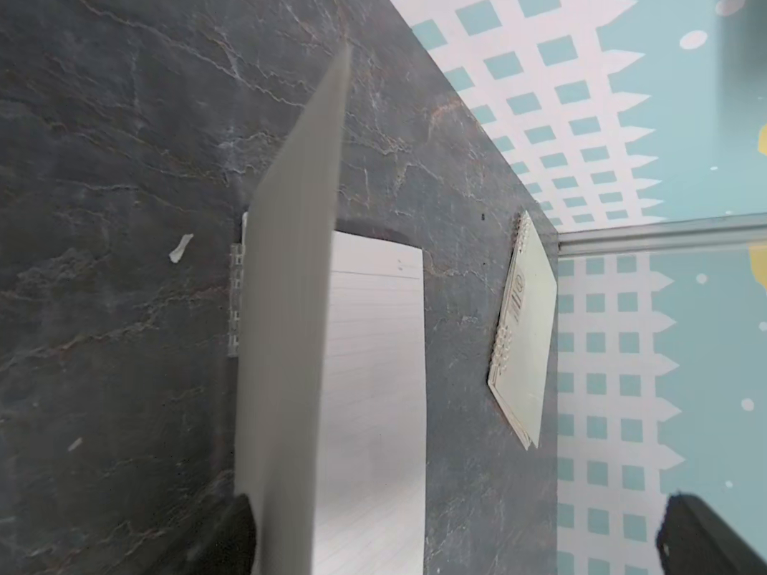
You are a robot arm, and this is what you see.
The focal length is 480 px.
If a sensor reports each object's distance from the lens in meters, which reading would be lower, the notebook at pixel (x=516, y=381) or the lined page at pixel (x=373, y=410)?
The lined page.
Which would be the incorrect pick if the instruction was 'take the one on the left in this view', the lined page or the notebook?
The notebook.
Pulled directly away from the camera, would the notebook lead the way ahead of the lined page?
Yes.
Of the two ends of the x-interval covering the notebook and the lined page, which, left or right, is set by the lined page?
Left.
